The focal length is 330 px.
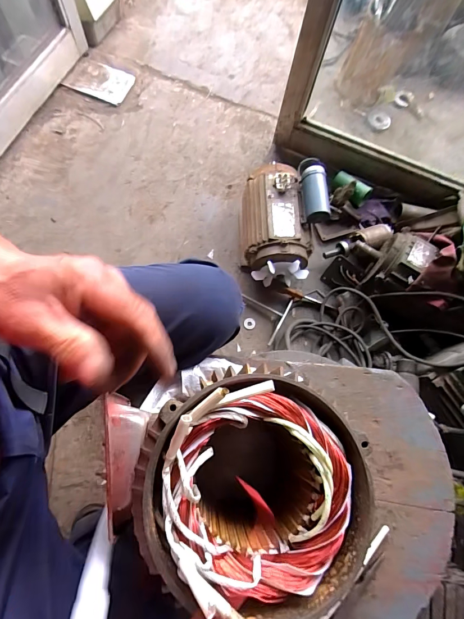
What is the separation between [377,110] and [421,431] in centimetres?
103.6

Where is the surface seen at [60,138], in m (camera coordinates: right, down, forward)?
(-0.523, -0.521, 1.011)

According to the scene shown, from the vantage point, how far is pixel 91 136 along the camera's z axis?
1.018 meters

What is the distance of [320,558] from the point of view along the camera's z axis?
23.2 cm

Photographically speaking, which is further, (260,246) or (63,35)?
(63,35)

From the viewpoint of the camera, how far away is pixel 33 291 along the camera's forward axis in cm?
19.7

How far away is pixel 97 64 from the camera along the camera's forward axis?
3.672 feet

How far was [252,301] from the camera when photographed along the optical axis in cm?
86.0

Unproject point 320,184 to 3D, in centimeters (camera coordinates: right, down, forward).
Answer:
(20.0, -28.3, 75.1)

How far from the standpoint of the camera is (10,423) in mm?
336

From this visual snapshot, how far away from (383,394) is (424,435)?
0.241 ft

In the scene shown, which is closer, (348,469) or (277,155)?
(348,469)

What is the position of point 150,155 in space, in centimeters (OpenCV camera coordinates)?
(-24.9, -47.0, 101.1)

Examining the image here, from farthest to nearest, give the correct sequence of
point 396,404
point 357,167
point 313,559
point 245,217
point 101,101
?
point 101,101, point 357,167, point 245,217, point 396,404, point 313,559

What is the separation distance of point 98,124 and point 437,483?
1233 mm

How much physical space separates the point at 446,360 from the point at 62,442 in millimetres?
857

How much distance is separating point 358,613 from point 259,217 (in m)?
0.699

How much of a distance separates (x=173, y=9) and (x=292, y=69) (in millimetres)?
781

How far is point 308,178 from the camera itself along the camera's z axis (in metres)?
0.755

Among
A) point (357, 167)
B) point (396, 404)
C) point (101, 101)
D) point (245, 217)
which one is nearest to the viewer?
point (396, 404)

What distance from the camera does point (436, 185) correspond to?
35.24 inches

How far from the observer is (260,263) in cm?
78.1

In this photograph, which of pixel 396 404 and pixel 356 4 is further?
pixel 356 4
